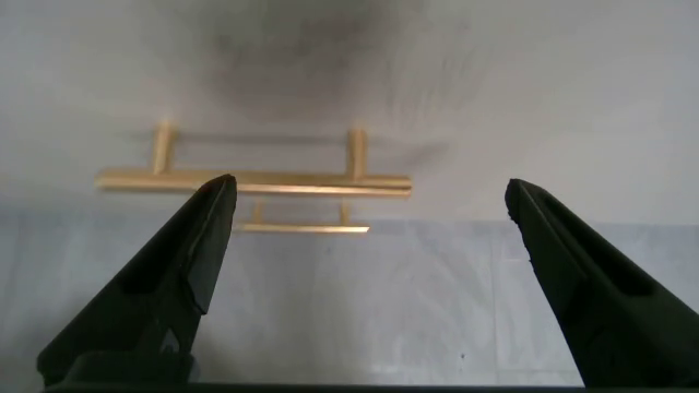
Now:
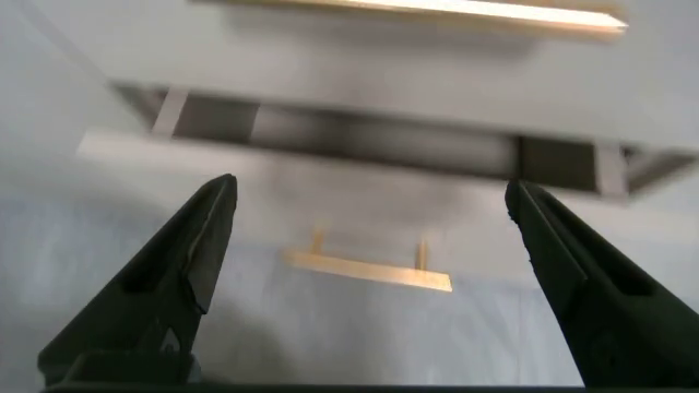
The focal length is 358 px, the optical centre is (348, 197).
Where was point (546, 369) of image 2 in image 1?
[525, 323]
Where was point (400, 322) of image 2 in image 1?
[355, 291]
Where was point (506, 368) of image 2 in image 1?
[480, 325]
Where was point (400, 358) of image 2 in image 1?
[359, 333]
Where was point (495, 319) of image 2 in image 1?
[464, 271]
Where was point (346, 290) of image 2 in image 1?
[286, 262]
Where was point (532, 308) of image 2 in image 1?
[505, 253]
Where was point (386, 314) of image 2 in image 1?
[337, 285]
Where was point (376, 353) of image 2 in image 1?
[330, 331]
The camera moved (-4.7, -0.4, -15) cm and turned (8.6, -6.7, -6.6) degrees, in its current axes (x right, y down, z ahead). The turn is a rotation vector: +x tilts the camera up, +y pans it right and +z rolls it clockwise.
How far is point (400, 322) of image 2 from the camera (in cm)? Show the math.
In image 1: (355, 291)
Lens distortion: small
Without the rotation = (355, 291) rotated by (-8.6, 6.7, 6.6) degrees = (384, 355)
Parallax in y = 355 - 322 = 33 px
Pixels from centre = 355 - 197 = 158 px
Depth = (focal length · move down - pixels from centre · move ahead) / parallax = (358 · (-0.4) - 158 · (-15)) / 33 = (-143.2 - (-2370)) / 33 = 2226.8 / 33 = 67.5 cm
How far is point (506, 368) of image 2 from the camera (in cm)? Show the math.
In image 1: (480, 325)
Lens distortion: small
Without the rotation = (480, 325) rotated by (-8.6, 6.7, 6.6) degrees = (521, 418)
Parallax in y = 418 - 368 = 50 px
Pixels from centre = 418 - 197 = 221 px
Depth = (focal length · move down - pixels from centre · move ahead) / parallax = (358 · (-0.4) - 221 · (-15)) / 50 = (-143.2 - (-3315)) / 50 = 3171.8 / 50 = 63.4 cm
